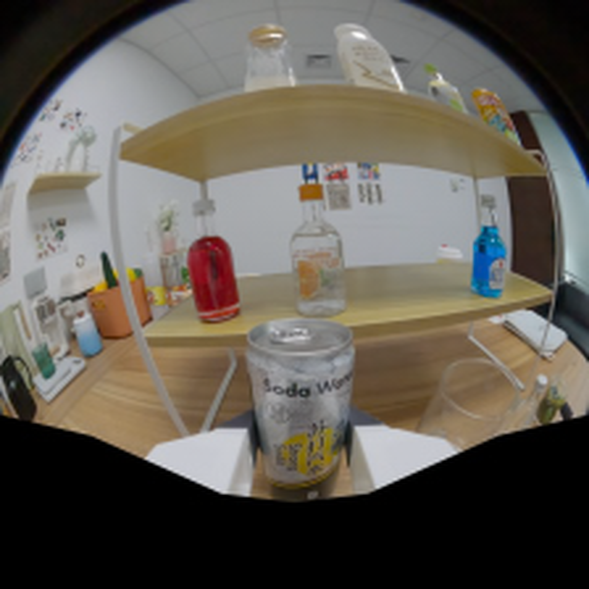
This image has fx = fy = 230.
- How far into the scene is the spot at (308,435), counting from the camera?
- About 87 millimeters from the camera.
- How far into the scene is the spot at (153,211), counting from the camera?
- About 1188 millimeters from the camera.
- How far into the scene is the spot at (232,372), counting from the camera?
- About 370 millimeters from the camera.
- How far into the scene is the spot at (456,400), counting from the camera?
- About 129 millimeters from the camera.
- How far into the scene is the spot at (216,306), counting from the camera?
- About 175 millimeters from the camera.
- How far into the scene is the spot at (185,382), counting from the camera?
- About 345 millimeters from the camera.
